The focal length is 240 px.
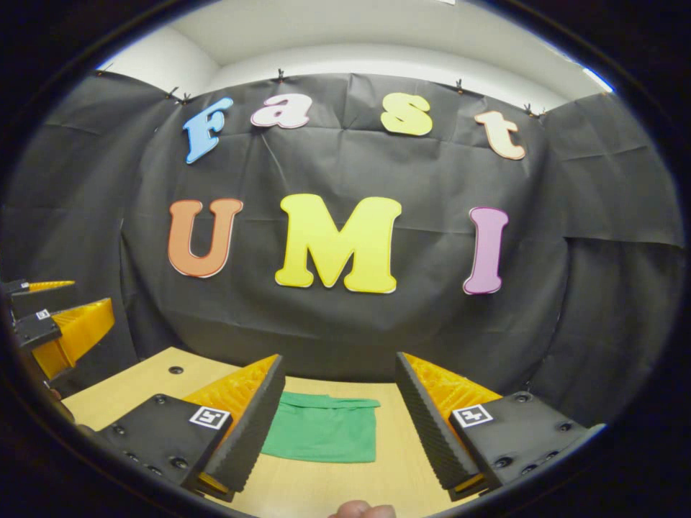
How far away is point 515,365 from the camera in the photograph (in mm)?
642

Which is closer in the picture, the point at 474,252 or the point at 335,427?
the point at 335,427

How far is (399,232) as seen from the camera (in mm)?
676

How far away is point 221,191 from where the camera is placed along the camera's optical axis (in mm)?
683

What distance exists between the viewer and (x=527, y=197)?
25.97 inches

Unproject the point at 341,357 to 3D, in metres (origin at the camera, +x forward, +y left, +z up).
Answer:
(0.667, 0.010, -0.350)

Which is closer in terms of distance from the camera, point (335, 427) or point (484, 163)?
point (335, 427)

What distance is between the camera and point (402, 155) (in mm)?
702

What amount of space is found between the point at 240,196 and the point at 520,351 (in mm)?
1217

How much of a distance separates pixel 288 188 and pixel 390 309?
0.527 metres

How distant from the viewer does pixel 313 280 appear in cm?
66.9

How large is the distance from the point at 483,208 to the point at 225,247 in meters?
0.861

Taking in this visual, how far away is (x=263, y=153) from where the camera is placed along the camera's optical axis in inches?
27.20

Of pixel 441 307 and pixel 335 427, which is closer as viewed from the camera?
pixel 335 427

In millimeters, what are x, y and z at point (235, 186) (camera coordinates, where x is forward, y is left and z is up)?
(685, 371, 281)

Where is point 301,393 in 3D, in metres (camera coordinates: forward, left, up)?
(0.558, 0.124, -0.445)

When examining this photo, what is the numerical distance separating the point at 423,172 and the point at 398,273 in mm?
392

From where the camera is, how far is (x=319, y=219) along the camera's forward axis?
26.79 inches

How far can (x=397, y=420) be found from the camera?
0.454 meters

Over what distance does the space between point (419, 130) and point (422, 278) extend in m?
0.624

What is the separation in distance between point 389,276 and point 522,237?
0.533m
